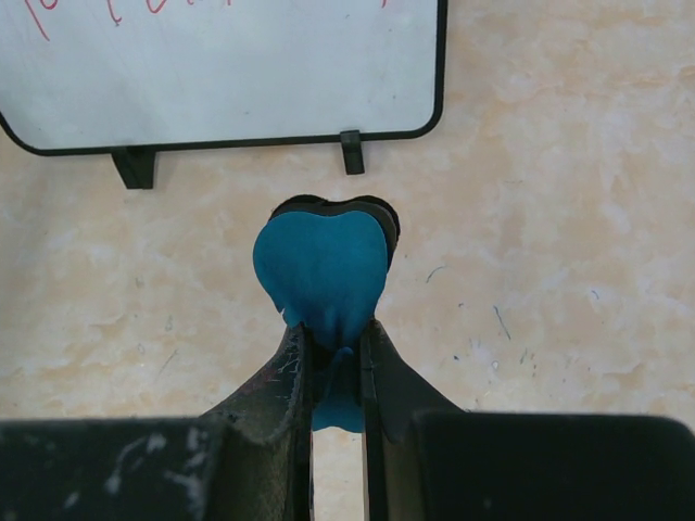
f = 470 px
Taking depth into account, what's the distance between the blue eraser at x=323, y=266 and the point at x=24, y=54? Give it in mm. 287 millimetres
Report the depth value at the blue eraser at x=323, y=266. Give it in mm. 117 millimetres
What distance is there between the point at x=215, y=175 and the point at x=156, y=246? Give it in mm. 66 millimetres
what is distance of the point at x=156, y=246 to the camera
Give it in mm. 339 millimetres
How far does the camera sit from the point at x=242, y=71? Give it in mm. 288 millimetres
